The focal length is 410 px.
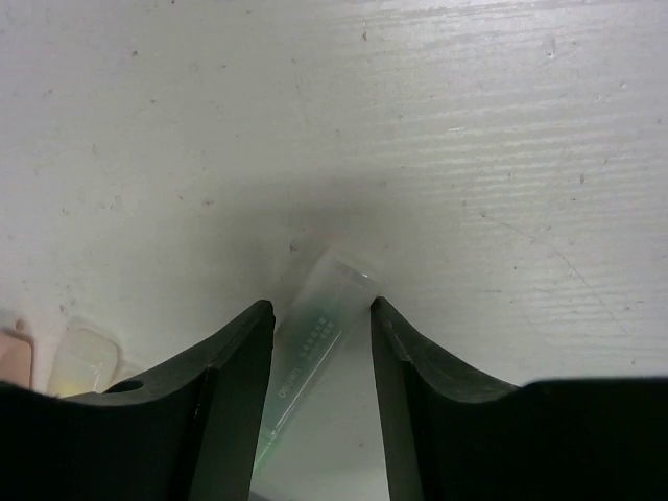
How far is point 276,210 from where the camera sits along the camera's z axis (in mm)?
144

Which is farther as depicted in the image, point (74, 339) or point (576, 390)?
point (74, 339)

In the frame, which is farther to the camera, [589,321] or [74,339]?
[74,339]

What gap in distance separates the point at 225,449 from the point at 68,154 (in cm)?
12.5

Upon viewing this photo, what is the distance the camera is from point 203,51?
132 mm

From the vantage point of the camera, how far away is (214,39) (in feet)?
0.428

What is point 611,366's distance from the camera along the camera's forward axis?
0.476 feet

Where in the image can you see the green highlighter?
(308,360)

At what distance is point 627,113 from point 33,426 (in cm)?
15.3

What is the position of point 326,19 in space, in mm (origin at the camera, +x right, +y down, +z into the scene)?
(-3, -71, 125)

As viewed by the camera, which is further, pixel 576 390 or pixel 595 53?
pixel 595 53

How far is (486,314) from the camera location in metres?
0.145

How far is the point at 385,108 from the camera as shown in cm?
13.0

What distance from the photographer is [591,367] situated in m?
0.146

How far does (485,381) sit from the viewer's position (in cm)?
7.5

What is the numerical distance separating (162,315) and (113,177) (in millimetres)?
55

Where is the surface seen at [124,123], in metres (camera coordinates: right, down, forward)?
(-0.074, -0.045, 0.143)

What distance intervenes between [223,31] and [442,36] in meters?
0.068
